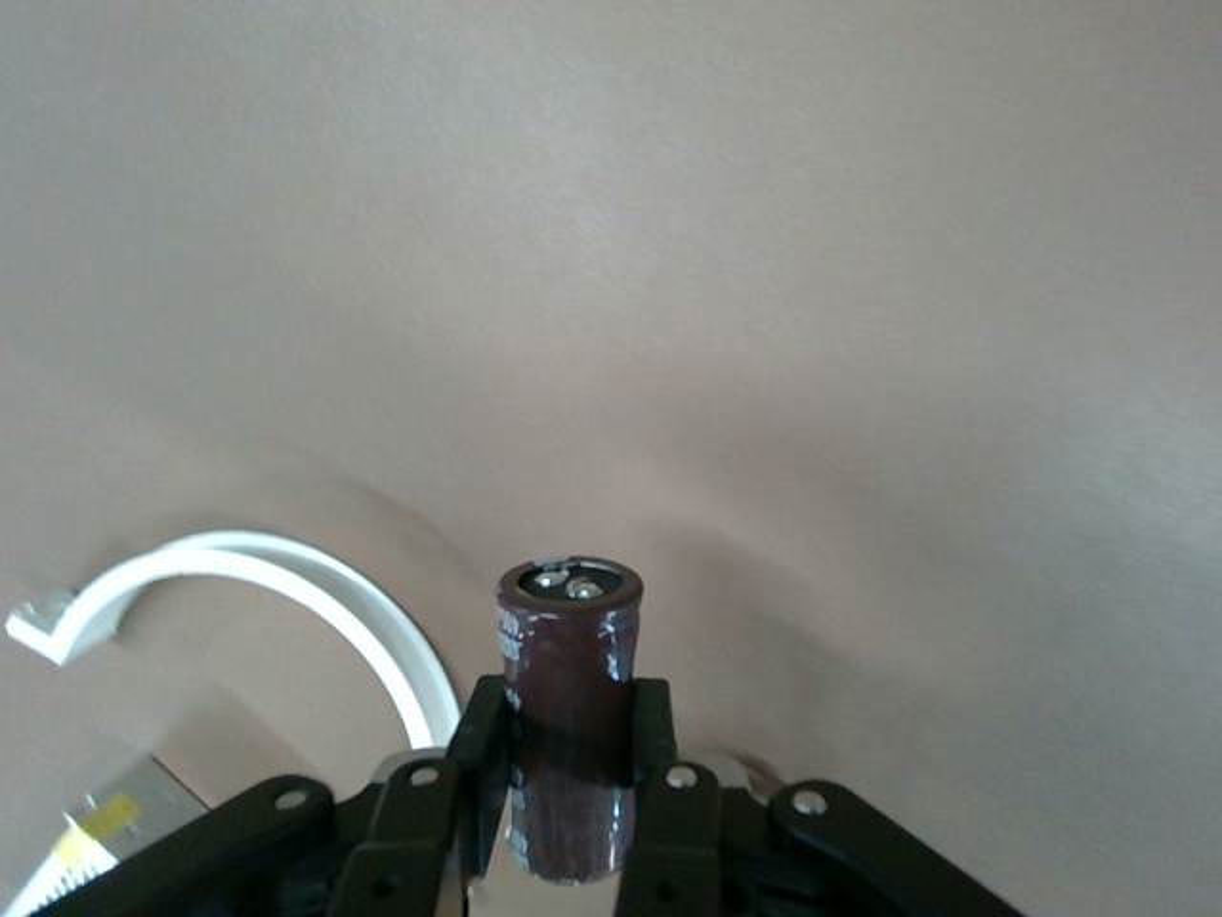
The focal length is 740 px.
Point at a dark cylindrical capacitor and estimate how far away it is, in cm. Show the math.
Pixel: (569, 610)
Endpoints: (512, 720), (631, 720)
Apparent size = 631 − 512 = 119 px
True size ≈ 2.4 cm
Depth = focal length × true size ÷ apparent size = 740 × 2.4 ÷ 119 = 14.9 cm
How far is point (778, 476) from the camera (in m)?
0.234
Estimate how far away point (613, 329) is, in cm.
23.4
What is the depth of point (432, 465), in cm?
25.4
